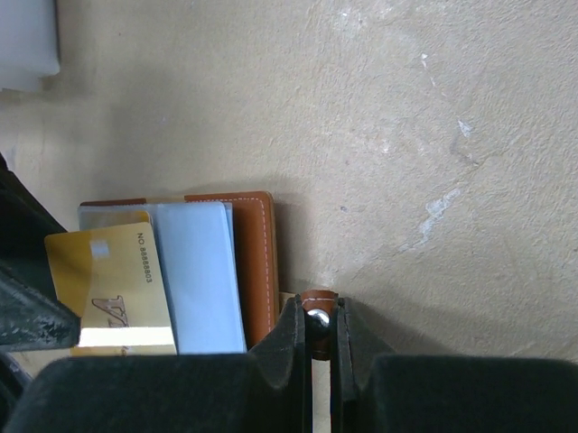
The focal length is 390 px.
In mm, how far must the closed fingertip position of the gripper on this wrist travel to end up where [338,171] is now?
46

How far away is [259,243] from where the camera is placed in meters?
0.157

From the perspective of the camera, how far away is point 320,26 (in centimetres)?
15.1

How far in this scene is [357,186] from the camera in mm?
147

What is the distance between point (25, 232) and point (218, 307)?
0.347ft

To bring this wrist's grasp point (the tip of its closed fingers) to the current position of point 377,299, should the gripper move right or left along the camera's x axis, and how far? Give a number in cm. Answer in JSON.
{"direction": "right", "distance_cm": 2.0}

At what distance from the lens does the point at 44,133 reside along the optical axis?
0.956ft

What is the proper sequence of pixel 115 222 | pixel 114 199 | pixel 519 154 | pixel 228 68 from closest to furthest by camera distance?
pixel 519 154, pixel 228 68, pixel 115 222, pixel 114 199

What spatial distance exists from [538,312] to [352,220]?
0.070 metres

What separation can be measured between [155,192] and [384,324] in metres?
0.143

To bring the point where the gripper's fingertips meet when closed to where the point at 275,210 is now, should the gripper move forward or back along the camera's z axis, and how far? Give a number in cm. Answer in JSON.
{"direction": "forward", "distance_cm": 2.4}

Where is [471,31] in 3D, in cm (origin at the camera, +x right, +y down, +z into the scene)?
(5.8, -5.9, 11.8)

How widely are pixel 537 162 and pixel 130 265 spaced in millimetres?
179

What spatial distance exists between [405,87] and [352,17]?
35 mm

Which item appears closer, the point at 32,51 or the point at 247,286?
the point at 247,286

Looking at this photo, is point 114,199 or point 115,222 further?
point 114,199

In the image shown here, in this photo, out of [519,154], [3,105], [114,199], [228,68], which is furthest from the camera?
[3,105]

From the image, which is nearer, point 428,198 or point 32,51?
point 428,198

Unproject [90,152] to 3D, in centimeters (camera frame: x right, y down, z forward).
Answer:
(-12.3, -4.0, 25.7)

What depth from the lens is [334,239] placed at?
0.154m

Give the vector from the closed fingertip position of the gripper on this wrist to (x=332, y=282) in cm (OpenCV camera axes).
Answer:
(0.5, -0.2, 1.0)

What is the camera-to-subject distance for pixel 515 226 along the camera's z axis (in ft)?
0.376

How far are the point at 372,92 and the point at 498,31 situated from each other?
4.4 cm

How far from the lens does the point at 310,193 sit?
16.0 cm

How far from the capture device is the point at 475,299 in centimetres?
12.3

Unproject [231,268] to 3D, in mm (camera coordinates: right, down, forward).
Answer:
(-23, 21, 161)

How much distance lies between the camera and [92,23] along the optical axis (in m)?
0.244
